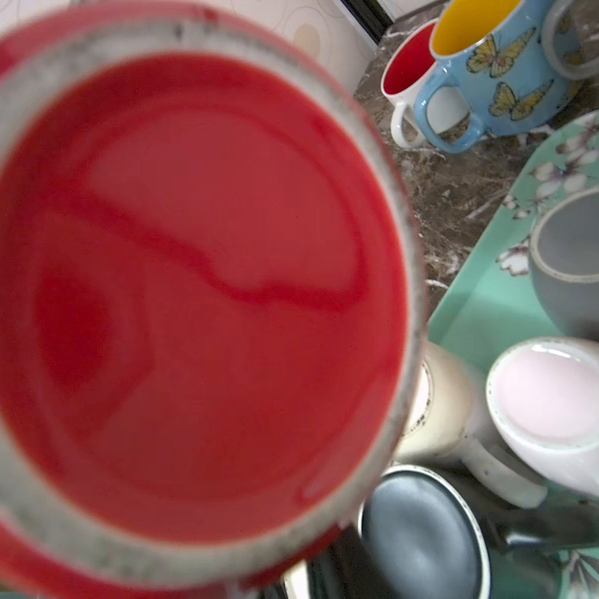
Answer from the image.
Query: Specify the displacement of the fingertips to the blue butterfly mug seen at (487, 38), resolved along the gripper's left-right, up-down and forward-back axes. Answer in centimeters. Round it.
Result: 18 centimeters right, 14 centimeters up and 26 centimeters forward.
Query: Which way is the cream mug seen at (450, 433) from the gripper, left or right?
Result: Right.
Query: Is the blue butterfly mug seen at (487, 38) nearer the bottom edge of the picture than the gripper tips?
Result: No.
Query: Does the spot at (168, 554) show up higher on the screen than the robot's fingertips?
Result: No.
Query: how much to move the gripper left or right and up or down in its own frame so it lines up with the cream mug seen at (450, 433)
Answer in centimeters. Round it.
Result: 13 centimeters right and 8 centimeters down.
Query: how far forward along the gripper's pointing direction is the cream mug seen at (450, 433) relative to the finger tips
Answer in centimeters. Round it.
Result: Roughly 10 centimeters.
